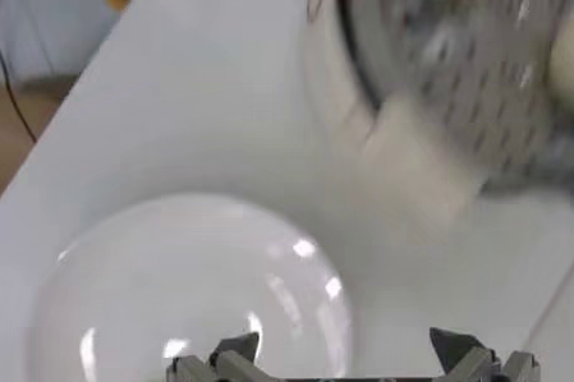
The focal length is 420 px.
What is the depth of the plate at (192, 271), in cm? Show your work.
True size: about 29.7 cm
Edges: (27, 377), (323, 256)
Size in pixels = sqrt((323 - 27)^2 + (377 - 256)^2) = 320 px
Distance from the camera = focal length * true size / size in pixels = 420 * 29.7 / 320 = 39.0 cm
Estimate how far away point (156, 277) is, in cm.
41.0
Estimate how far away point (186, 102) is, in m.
0.405
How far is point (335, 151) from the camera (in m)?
0.452
